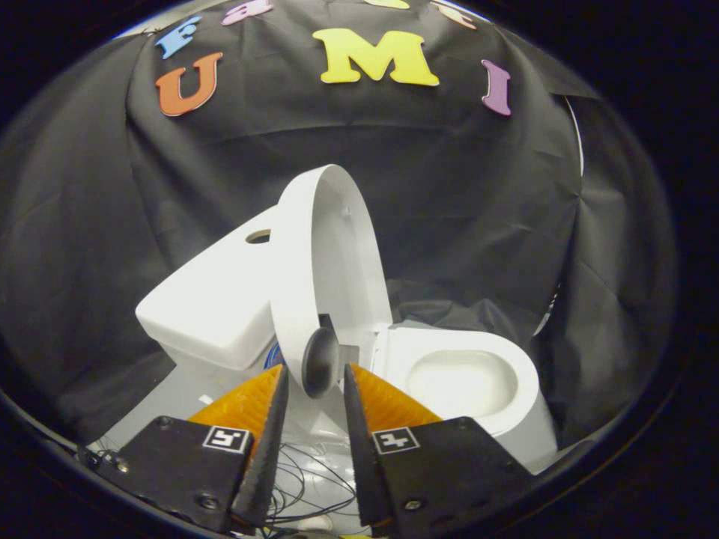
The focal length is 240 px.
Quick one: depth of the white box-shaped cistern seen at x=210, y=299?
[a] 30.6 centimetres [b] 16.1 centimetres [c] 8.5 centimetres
[b] 16.1 centimetres
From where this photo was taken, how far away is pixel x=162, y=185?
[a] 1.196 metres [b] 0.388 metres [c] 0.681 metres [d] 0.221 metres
[c] 0.681 metres
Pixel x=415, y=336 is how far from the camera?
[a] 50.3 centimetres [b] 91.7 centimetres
[a] 50.3 centimetres
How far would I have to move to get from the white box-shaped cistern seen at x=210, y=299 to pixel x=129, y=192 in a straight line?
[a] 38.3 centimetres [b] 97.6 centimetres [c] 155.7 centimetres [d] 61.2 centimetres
[b] 97.6 centimetres
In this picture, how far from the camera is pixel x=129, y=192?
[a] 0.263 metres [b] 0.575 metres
[b] 0.575 metres
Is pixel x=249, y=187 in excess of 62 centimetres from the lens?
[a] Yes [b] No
[a] Yes
